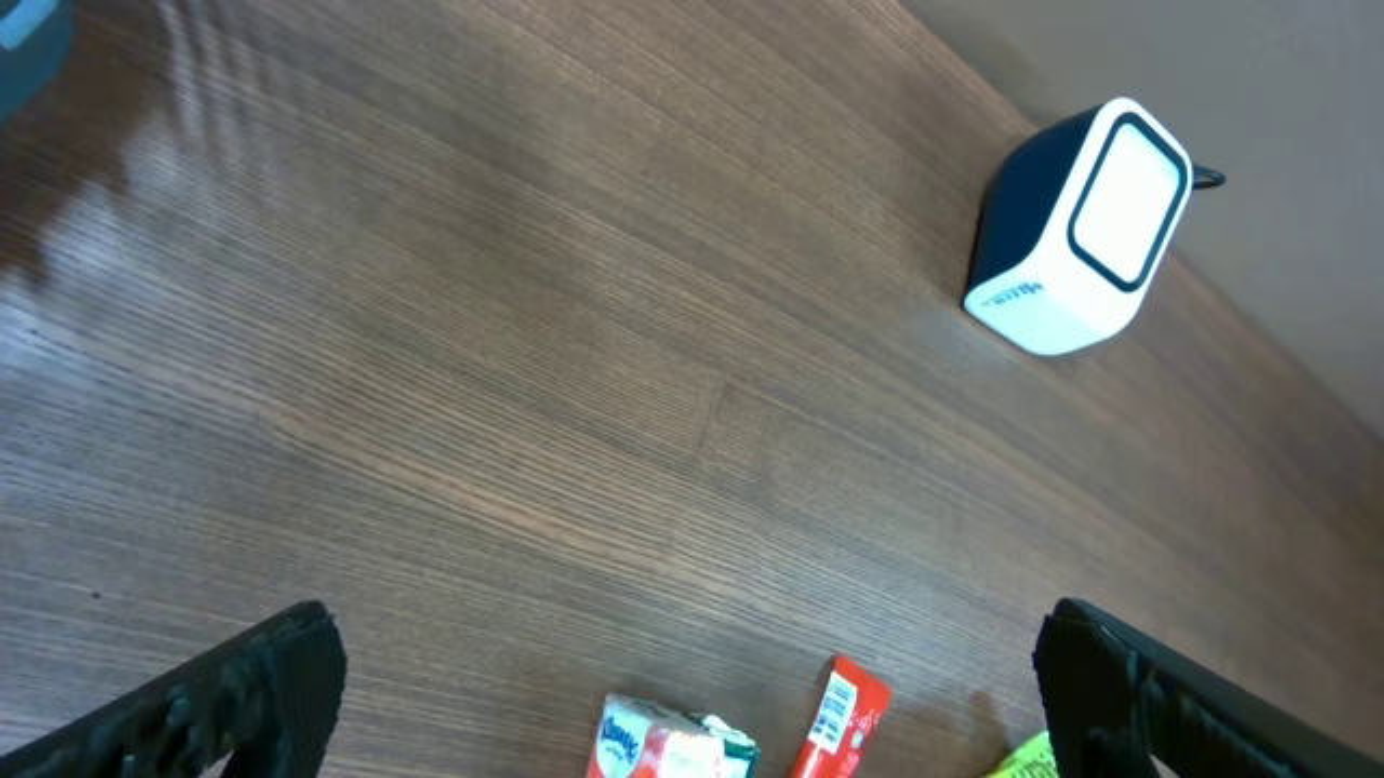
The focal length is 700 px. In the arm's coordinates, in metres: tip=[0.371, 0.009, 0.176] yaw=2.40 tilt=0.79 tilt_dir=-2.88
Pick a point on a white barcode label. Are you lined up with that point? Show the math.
White barcode label: at (837, 701)
Going straight down, the gripper lands at: (446, 564)
Error right in the picture ≈ 0.182 m
Error up in the picture ≈ -0.067 m
Picture right, in the arm's axes = (cos(yaw), sin(yaw)) = (cos(2.40), sin(2.40)) = (-0.737, 0.675)
Picture up, in the arm's axes = (-sin(yaw), cos(yaw)) = (-0.675, -0.737)
Move = error right × picture right + error up × picture up = 0.182 × (-0.737, 0.675) + (-0.067) × (-0.675, -0.737) = (-0.089, 0.172) m
New position = tip + move = (0.371, 0.009) + (-0.089, 0.172) = (0.282, 0.181) m
Length of the move = √((-0.089)² + 0.172²) = 0.194 m
Lined up (within 0.02 m)? 0.194 ≥ 0.02, so no
